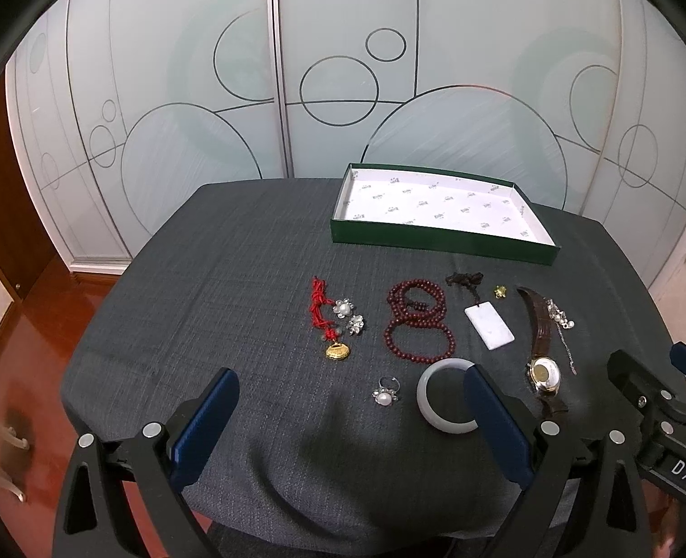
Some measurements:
(1) is there an empty green box here
True or false?
Solution: true
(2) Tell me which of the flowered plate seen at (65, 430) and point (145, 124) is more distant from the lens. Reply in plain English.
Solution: I'd need a view that shows the flowered plate, and this one doesn't.
(3) Please report the distance between the lens and the white rectangular pendant. Reply in plain English.
Solution: Approximately 0.255 metres.
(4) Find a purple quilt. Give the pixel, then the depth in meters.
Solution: This image doesn't seem to have a purple quilt in it.
(5) How far back from the small gold charm seen at (499, 291) is point (331, 91) along the optical axis? Reply in plain English.
Solution: Point (331, 91) sits 0.156 metres further back.
(6) Depth to the dark cloth table seen at (239, 271), please. Reply in plain English.
Solution: Somewhere near 0.333 metres.
